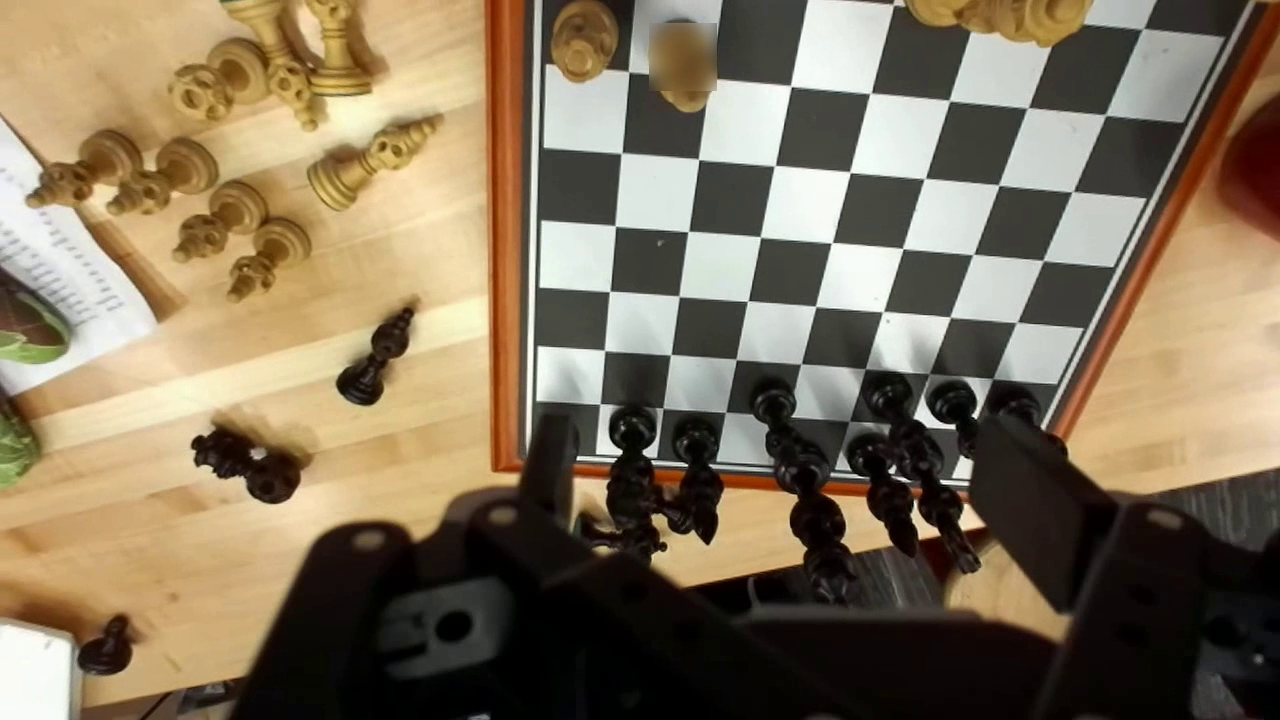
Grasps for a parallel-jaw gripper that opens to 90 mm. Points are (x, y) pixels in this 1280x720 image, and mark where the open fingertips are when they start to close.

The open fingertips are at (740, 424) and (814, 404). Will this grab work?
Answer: Yes

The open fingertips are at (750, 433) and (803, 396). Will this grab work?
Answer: Yes

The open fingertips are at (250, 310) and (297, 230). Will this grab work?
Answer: Yes

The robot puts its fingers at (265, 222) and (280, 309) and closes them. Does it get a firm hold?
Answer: Yes

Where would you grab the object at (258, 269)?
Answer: [[264, 227], [272, 305]]

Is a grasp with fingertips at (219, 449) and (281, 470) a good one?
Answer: No

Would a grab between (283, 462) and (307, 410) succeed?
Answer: No

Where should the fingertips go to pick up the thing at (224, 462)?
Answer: [[188, 432], [312, 480]]

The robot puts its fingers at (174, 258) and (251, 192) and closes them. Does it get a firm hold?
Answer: Yes

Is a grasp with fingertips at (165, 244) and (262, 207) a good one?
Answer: Yes

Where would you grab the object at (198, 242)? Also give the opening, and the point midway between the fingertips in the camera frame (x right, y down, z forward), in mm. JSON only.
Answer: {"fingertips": [[198, 265], [227, 192]], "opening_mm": 48, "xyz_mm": [-217, -66, 372]}

